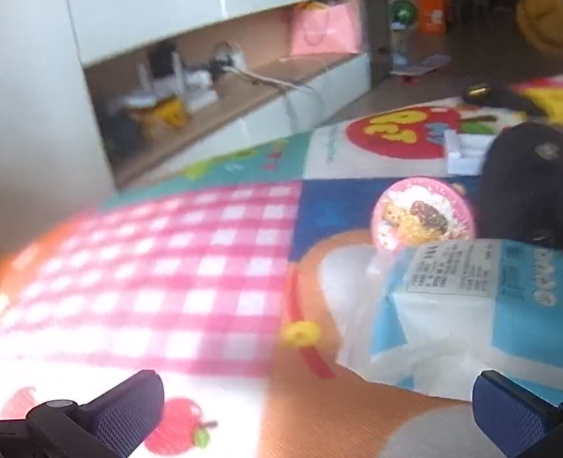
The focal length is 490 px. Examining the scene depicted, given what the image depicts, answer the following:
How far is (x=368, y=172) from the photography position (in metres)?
0.365

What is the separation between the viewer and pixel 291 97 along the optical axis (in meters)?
1.786

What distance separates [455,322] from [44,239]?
14.60 inches

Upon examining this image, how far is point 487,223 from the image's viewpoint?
0.221 metres

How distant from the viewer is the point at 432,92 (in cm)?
231.3

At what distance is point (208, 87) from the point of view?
1767mm

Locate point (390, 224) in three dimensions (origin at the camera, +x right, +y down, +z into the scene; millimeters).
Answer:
(55, -2, 242)

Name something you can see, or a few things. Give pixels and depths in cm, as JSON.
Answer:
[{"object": "blue-and-white plastic wipes pack", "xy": [490, 308], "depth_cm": 15.5}]

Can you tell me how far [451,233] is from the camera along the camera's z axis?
22.7 centimetres

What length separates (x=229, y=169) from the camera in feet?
1.359

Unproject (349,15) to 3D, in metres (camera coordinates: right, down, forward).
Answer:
(0.308, -1.018, 2.144)

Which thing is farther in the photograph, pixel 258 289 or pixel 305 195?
pixel 305 195

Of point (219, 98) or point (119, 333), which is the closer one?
point (119, 333)

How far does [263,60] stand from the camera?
2137 mm

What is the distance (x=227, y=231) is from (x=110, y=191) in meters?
0.934

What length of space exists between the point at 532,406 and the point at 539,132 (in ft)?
0.581

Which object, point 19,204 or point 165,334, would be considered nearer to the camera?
point 165,334

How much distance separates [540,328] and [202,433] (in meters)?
0.135
